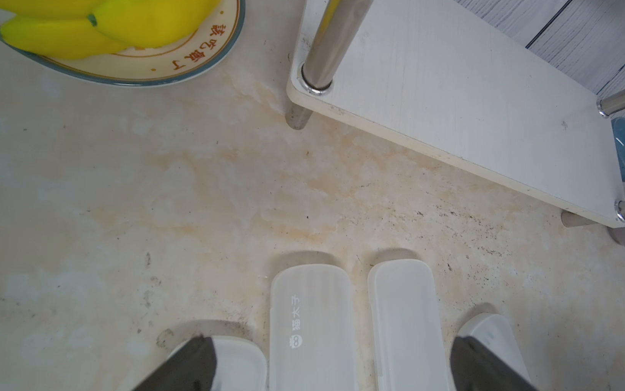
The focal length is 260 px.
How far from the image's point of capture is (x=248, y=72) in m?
0.264

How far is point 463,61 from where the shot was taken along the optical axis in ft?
0.930

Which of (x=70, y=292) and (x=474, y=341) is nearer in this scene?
(x=474, y=341)

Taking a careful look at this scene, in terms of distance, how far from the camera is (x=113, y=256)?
7.69 inches

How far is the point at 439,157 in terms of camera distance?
0.253 metres

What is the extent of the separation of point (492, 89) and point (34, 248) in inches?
17.23

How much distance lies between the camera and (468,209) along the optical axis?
0.324m

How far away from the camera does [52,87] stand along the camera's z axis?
0.208m

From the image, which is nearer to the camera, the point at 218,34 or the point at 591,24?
the point at 218,34

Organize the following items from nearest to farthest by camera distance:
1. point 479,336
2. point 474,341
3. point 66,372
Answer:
point 474,341 < point 66,372 < point 479,336

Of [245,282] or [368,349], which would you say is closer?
[245,282]

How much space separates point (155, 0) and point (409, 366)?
362 mm

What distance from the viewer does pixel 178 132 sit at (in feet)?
0.753

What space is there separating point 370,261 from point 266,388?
0.458 ft

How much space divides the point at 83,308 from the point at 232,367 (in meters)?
0.110

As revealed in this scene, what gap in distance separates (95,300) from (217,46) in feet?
0.697

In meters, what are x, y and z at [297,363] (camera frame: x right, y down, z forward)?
(-0.012, 0.132, 0.216)

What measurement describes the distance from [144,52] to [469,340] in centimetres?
28.9

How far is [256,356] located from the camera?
20.7 cm

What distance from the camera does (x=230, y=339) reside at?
0.676 feet

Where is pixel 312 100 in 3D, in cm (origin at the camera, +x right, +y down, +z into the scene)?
(0.1, -7.2, 21.0)

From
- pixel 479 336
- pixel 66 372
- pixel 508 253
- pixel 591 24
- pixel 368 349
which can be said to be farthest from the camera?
pixel 591 24

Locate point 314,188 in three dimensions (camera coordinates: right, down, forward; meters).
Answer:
(0.003, -0.006, 0.260)
